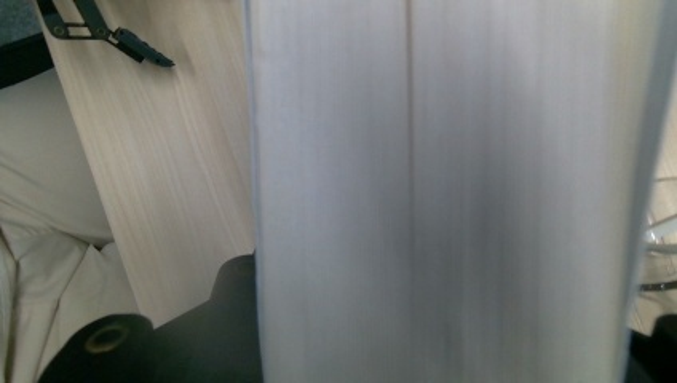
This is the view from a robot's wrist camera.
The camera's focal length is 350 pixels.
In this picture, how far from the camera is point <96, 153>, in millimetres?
270 mm
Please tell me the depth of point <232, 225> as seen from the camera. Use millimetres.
272 mm
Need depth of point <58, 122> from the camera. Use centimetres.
34.6 cm
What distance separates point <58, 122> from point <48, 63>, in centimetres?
13.7 cm
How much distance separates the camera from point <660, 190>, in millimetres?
279 mm
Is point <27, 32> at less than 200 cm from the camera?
yes
